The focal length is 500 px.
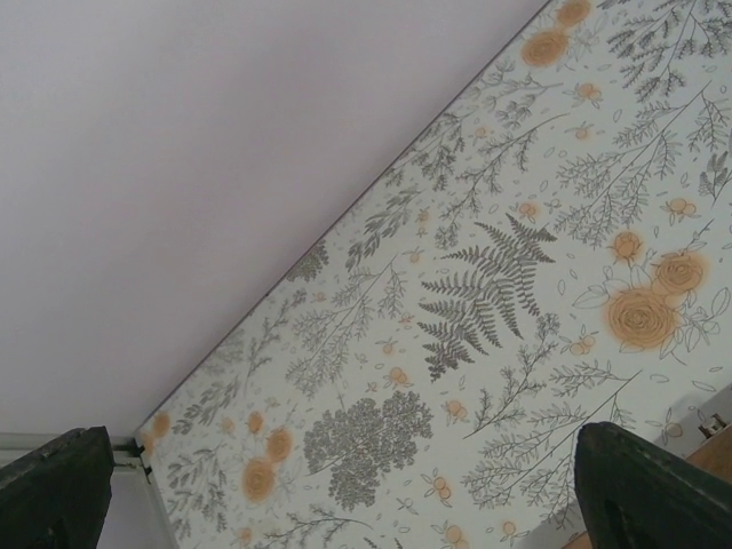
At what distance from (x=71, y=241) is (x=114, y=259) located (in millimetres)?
41

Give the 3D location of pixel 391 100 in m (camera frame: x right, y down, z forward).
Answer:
(0.024, -0.168, 0.478)

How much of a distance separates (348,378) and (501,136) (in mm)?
265

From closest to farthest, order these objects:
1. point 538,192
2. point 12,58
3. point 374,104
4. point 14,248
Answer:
point 12,58 → point 14,248 → point 538,192 → point 374,104

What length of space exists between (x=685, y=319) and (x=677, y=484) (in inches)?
13.26

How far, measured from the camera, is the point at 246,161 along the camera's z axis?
43.0cm

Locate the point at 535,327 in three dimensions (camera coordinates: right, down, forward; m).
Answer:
(0.133, 0.042, 0.401)

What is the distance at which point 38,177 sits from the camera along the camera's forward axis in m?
0.338

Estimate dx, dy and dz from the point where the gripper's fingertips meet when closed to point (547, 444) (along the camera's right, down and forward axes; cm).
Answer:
(13.7, 9.0, 27.7)

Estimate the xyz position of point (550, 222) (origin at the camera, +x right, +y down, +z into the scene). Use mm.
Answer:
(152, -43, 420)

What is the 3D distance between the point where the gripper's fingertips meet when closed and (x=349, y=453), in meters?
0.369

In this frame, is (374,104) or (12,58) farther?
(374,104)

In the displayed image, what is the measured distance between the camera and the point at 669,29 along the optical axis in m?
0.422

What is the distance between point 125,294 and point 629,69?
48.8 cm

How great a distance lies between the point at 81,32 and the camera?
11.66 inches

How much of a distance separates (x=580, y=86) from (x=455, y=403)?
0.967ft

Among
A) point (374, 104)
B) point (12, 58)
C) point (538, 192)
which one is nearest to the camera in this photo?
point (12, 58)

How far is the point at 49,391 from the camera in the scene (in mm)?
478

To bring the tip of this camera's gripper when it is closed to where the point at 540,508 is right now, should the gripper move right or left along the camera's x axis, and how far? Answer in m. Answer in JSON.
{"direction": "right", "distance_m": 0.129}

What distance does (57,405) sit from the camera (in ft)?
1.628

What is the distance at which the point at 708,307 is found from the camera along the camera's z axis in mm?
352

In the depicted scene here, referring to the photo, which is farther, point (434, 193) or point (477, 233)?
point (434, 193)

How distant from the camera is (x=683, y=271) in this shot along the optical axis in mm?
365

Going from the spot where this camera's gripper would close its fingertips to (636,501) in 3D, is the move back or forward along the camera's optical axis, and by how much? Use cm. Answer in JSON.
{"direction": "back", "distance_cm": 1.7}

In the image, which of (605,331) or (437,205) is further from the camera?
(437,205)

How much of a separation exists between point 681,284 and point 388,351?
23.1cm

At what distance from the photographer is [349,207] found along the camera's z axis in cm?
54.0
